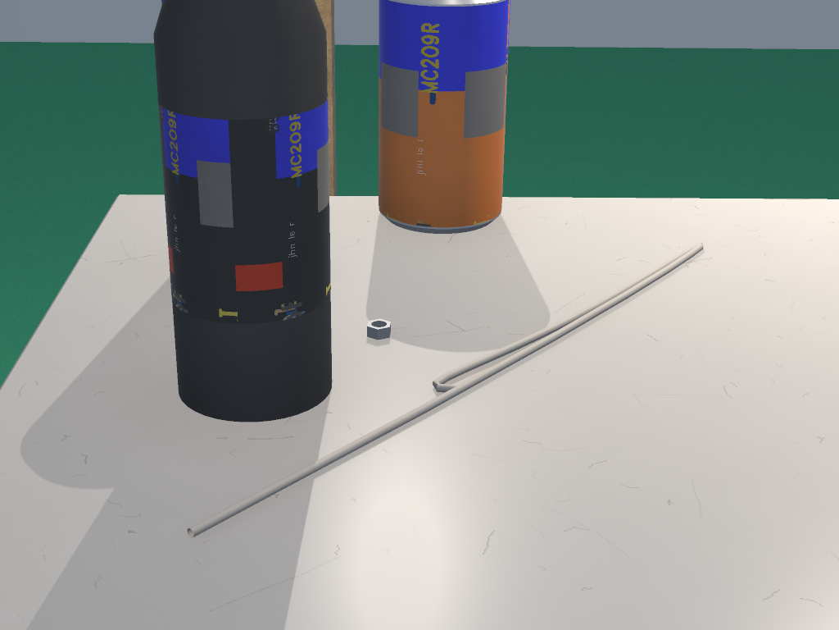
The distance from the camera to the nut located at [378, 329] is 54 centimeters.
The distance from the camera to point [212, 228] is 45 centimeters.
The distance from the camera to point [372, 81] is 431 centimeters.
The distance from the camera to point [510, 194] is 324 centimeters.
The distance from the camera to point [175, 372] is 51 centimeters.
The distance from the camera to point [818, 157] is 357 centimeters.
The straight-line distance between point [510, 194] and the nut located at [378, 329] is 272 centimeters.
